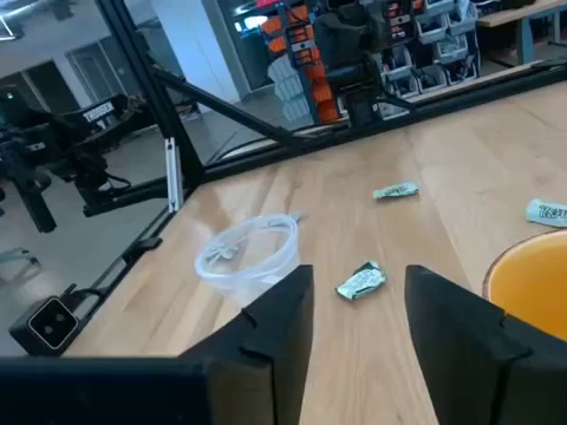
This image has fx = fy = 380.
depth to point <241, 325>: 0.070m.
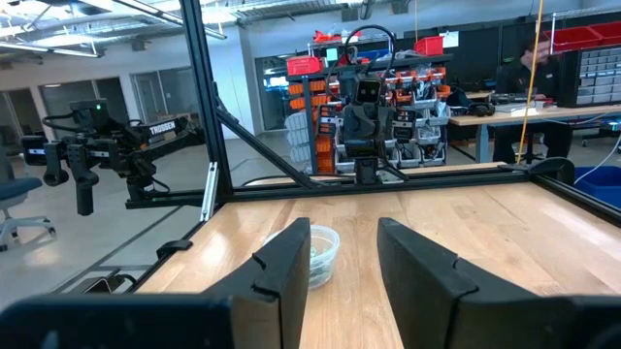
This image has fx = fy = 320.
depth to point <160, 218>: 3.018m.
